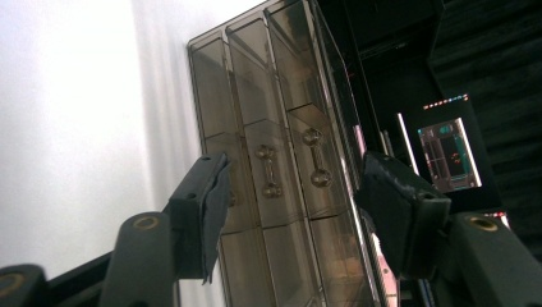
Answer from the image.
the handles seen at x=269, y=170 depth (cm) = 18.4
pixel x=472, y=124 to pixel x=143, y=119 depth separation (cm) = 138.4
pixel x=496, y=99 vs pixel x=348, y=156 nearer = pixel x=348, y=156
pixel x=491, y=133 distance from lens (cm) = 184.3
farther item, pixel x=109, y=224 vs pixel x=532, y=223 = pixel x=532, y=223
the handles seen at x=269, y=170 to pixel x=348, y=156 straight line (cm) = 5.2
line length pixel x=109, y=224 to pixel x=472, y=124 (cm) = 187.6
